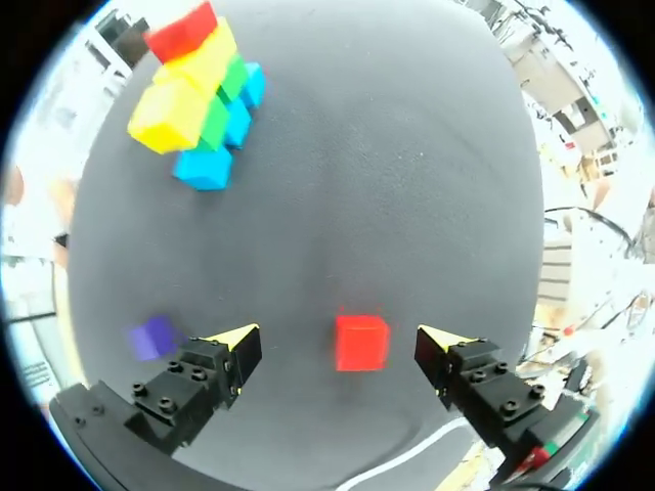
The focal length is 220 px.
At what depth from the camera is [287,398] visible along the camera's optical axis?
0.147 metres

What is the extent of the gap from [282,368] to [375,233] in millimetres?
127

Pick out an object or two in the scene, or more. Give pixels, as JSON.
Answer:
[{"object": "purple cube", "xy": [154, 336]}]

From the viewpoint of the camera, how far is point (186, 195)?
147 millimetres

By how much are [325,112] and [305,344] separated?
0.189m

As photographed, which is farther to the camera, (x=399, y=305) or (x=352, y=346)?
(x=399, y=305)

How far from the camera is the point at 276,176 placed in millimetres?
152

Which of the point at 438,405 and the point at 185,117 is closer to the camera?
the point at 185,117

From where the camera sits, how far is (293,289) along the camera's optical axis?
151 millimetres

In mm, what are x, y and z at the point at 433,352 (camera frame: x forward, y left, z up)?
(86, -45, -48)

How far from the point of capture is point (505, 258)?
162 mm

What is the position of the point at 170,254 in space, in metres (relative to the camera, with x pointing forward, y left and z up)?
(0.145, 0.144, -0.004)

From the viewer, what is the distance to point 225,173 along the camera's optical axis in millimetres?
145

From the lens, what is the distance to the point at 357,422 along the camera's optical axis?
149mm

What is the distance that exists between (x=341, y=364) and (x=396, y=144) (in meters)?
0.169

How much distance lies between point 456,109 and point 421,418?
1.040 ft

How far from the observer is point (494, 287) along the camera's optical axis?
0.160 metres
